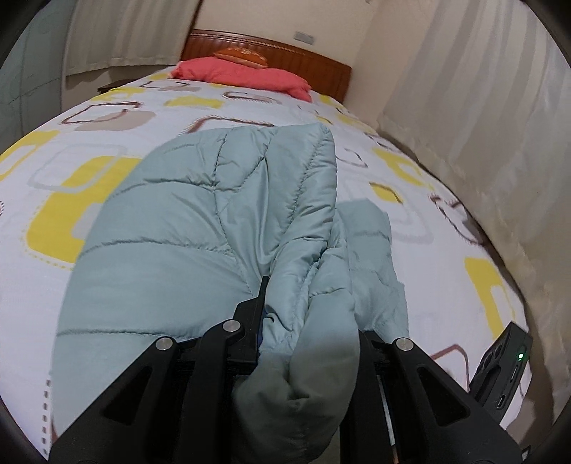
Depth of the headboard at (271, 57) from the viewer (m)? Roughly 1.295 metres.
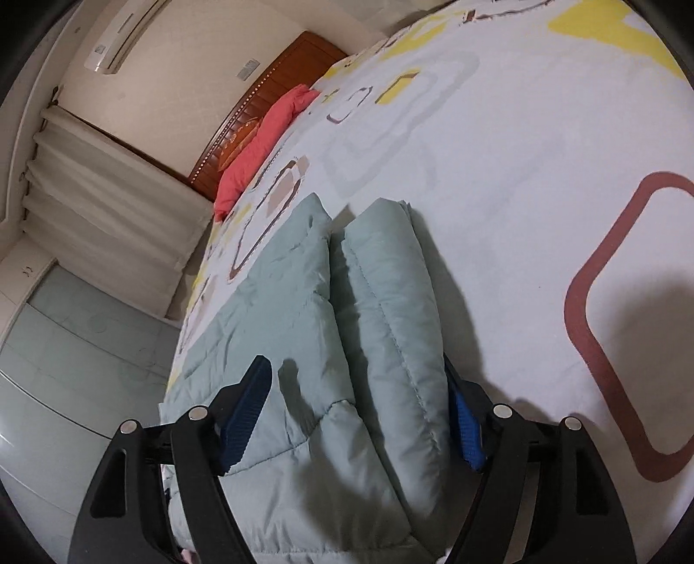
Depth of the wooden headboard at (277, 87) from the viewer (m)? Roughly 1.273 metres.
